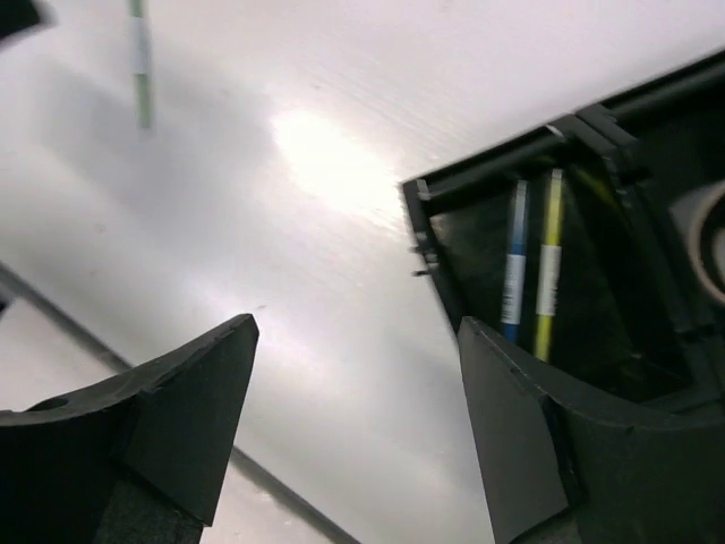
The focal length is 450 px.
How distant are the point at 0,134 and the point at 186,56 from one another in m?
0.197

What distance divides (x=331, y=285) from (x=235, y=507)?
0.197m

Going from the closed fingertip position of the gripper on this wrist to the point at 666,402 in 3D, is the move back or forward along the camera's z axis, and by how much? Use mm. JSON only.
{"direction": "forward", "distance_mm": 82}

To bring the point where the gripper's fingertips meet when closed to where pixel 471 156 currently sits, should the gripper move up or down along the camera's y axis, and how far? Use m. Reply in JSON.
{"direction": "up", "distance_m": 0.093}

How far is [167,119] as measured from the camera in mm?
371

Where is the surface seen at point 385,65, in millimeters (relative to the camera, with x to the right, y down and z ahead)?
(10, -155, 337)

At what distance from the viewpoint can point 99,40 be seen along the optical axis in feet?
1.256

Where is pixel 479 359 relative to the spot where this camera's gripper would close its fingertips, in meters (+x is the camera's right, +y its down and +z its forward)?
(0.035, 0.006, -0.027)

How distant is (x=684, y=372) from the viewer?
0.237 m

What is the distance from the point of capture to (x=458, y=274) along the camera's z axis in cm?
32.6

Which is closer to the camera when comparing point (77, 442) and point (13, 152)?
point (77, 442)

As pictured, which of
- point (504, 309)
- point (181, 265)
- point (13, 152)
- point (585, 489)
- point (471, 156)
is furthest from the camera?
point (13, 152)

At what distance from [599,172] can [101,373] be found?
0.411m

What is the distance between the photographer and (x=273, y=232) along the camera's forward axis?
35.4cm

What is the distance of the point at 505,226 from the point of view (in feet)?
1.046

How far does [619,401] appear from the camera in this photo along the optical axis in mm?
79

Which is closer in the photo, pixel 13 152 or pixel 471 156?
pixel 471 156

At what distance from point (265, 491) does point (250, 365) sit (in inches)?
10.20

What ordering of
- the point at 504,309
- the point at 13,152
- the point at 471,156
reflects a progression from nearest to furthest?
the point at 471,156, the point at 504,309, the point at 13,152

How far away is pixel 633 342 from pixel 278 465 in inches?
11.07

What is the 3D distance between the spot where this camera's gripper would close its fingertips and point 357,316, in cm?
19.4

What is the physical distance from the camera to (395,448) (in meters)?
0.337

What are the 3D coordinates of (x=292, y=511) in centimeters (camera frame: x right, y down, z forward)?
(-6.3, 19.3, 35.0)

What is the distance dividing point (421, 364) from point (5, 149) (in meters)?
0.421

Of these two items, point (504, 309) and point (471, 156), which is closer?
point (471, 156)

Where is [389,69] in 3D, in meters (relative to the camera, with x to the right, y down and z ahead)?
(0.012, -0.151, 0.336)

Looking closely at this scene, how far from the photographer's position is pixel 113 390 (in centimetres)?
8.4
